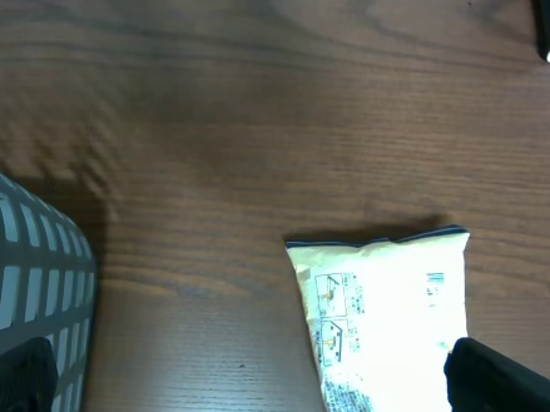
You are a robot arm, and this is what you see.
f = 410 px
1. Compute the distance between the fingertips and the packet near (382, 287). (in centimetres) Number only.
21
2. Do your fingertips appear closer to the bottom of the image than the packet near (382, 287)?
yes
